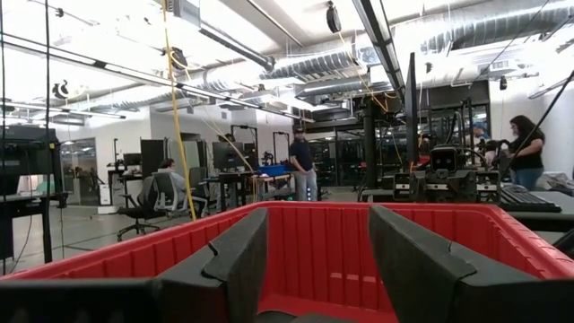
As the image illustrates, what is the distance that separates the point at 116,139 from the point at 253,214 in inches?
251.18

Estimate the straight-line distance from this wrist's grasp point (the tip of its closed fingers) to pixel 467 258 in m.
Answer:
0.054

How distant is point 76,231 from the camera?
14.552 ft

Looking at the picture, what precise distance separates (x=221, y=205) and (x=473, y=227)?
4361 millimetres

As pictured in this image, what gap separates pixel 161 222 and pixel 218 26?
314.2 centimetres

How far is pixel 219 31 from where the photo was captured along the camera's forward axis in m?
3.712

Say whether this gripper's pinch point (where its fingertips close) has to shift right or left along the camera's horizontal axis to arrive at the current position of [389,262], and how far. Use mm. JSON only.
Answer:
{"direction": "right", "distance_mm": 20}

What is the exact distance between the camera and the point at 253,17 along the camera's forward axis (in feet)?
12.354

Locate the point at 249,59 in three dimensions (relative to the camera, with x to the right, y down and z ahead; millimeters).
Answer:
(-606, -1608, 4433)

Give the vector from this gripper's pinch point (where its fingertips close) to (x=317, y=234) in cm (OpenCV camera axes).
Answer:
(4.5, 12.1, 47.5)

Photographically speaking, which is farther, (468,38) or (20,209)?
(468,38)

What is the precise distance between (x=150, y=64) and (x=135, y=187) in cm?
240.2

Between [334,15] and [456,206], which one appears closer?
[456,206]

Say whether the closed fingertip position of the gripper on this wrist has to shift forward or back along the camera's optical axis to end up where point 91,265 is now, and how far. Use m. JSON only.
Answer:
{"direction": "forward", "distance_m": 0.187}

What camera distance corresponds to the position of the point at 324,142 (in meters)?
6.036

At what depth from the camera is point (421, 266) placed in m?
0.069

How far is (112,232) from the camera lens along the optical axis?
4.336 m

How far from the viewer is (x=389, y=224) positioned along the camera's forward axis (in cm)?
8.6

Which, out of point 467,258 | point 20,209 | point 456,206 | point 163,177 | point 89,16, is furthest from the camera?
point 163,177

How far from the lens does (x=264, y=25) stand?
13.051 ft

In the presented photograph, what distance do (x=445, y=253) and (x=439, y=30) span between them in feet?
14.656

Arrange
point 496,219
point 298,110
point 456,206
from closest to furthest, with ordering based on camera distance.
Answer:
point 496,219
point 456,206
point 298,110

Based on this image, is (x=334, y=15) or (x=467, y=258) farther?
(x=334, y=15)

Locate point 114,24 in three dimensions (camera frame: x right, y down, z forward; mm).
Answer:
(-2021, -1618, 3318)

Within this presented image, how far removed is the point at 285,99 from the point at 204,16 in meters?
2.339

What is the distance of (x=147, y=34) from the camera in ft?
11.685

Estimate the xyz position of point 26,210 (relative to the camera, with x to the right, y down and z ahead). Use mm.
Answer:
(-1938, 335, 2118)
